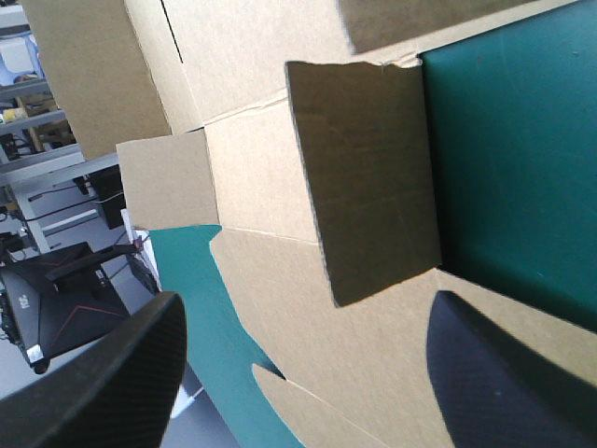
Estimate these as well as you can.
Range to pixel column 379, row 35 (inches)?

8.9 in

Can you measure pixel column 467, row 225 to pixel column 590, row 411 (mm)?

154 mm

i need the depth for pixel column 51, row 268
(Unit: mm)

1940 mm

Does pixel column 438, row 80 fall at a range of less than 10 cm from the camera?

No

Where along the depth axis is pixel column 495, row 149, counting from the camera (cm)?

19.1 cm

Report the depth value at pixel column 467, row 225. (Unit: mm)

217 mm

